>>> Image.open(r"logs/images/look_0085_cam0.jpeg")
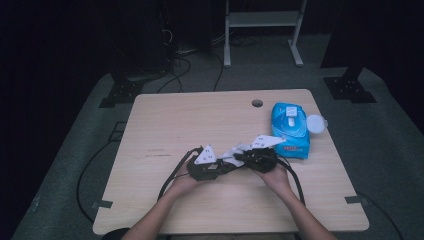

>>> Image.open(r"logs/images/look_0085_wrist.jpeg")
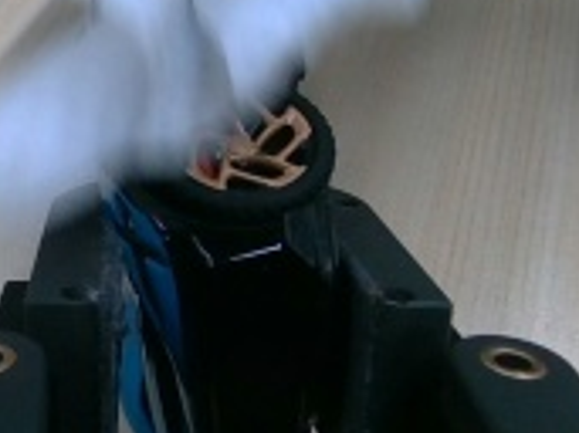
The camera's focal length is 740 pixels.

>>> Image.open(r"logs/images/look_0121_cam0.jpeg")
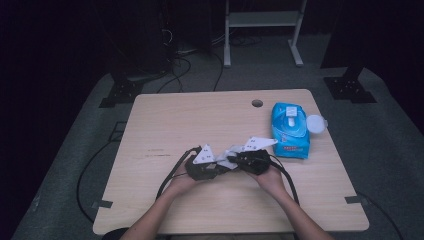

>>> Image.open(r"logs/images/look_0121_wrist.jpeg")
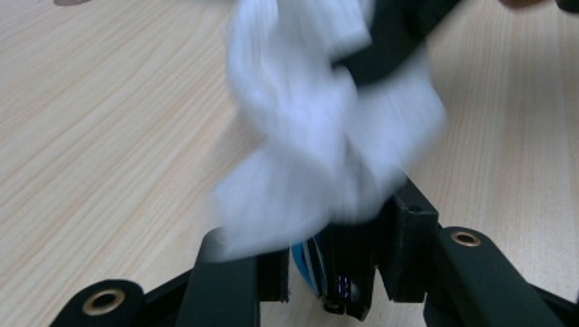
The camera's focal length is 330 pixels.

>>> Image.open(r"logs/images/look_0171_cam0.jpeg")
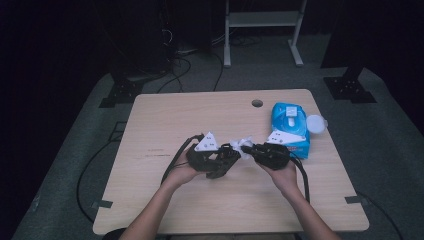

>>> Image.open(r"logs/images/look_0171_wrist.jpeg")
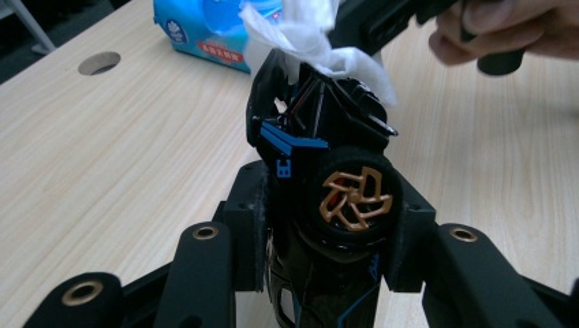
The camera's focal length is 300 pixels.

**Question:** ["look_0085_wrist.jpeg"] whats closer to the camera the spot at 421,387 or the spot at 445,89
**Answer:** spot at 421,387

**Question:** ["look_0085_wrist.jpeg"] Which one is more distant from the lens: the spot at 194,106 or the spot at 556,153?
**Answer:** spot at 556,153

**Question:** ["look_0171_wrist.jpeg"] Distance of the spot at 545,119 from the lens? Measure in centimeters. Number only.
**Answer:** 25.1

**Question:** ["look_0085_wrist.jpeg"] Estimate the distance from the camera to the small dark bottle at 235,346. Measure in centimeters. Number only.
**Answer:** 8.2

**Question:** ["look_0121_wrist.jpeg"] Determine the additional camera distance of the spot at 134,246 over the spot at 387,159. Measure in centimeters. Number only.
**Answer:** 7.6

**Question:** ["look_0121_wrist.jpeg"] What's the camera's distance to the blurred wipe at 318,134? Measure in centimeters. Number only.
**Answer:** 6.7

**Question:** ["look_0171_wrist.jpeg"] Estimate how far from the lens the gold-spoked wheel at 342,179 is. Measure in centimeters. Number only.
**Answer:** 7.7

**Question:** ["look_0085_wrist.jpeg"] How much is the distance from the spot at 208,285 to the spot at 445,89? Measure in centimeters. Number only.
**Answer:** 12.5

